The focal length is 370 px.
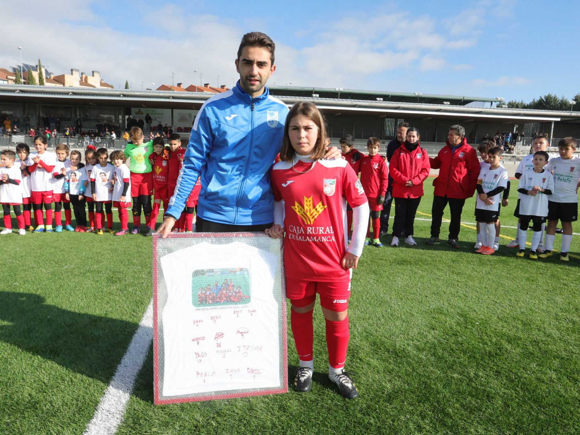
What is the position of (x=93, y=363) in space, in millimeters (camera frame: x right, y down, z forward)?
(-1403, 1043, 2648)

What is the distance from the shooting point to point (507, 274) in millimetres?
4990

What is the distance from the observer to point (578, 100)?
2703 inches

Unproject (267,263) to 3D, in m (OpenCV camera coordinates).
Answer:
(-0.14, 0.28, 2.32)

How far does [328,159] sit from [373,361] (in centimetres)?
156

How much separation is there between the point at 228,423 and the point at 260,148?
1.63 m

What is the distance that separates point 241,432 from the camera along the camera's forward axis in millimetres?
2045

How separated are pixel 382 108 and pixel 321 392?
35.1 meters

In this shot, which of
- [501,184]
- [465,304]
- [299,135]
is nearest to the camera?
[299,135]

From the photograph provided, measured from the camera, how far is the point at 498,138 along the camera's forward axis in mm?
33193

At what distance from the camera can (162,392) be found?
219 cm

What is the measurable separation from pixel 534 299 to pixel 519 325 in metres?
0.89

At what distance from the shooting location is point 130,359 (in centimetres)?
273

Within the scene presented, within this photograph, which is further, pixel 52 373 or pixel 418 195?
pixel 418 195

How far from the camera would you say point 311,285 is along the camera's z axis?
236 cm

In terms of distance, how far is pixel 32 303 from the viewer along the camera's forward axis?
11.9 feet

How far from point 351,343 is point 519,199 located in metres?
4.76

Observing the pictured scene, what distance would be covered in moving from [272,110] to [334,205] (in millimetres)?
727

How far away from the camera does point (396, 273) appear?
492cm

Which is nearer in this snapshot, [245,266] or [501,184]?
[245,266]

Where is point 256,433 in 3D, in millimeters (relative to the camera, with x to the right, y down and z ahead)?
(-184, 1182, 2032)

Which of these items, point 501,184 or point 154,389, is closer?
point 154,389

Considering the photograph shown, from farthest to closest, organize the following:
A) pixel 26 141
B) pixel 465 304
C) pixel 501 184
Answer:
pixel 26 141
pixel 501 184
pixel 465 304
